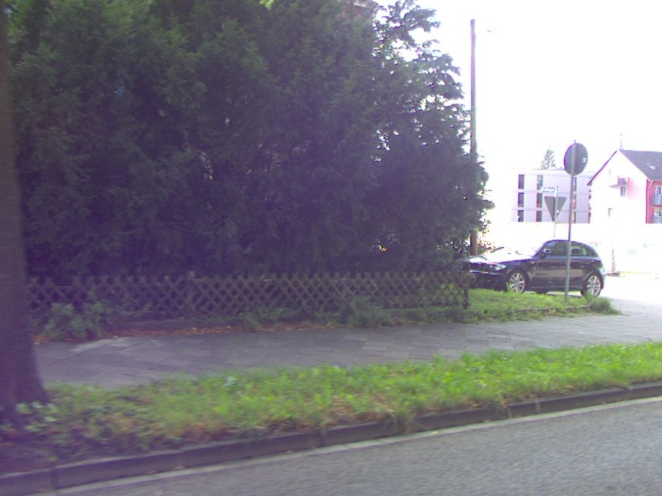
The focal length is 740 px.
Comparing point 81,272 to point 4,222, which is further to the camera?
point 81,272

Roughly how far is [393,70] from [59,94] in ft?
18.7

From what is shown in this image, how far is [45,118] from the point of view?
399 inches

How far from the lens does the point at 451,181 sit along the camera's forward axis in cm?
1327

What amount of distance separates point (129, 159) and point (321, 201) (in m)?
3.03

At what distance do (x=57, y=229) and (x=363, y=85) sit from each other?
5.24 metres

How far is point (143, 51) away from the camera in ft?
37.8

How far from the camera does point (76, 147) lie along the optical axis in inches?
415

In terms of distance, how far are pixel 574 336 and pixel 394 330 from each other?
96.5 inches

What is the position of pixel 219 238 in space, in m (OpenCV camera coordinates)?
(-1.68, -0.13, 11.03)

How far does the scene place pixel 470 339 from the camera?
994 centimetres

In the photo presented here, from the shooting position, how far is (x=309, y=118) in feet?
39.5

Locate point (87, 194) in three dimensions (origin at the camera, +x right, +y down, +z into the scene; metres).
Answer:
(-3.37, -0.71, 9.99)

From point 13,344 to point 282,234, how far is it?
294 inches

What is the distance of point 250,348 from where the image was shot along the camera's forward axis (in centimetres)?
848

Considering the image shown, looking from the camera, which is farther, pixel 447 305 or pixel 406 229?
pixel 406 229

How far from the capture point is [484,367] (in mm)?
7756

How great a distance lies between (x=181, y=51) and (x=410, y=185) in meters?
4.72

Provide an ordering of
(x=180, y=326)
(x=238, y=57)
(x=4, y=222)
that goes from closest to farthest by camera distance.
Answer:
(x=4, y=222) → (x=180, y=326) → (x=238, y=57)

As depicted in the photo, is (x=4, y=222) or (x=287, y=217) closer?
(x=4, y=222)

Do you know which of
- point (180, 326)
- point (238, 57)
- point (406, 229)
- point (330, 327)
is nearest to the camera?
point (180, 326)

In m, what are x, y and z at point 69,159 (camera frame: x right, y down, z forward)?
(-3.66, -1.19, 10.06)

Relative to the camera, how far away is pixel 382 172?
13442 mm
